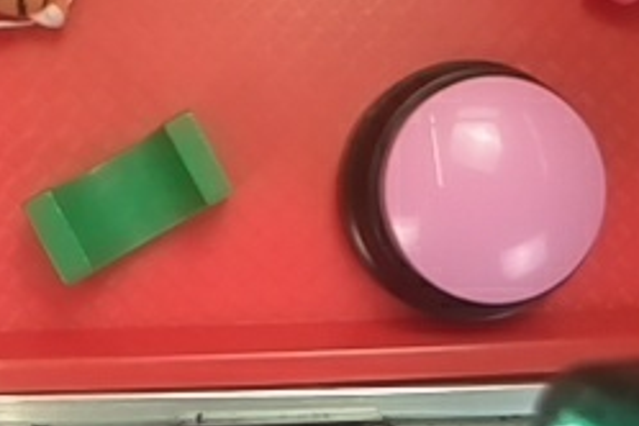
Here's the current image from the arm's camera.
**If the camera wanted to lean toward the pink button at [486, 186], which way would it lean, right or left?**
right

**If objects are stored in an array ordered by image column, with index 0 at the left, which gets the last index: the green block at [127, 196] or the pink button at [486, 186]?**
the pink button

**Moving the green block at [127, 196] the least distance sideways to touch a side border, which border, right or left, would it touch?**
left

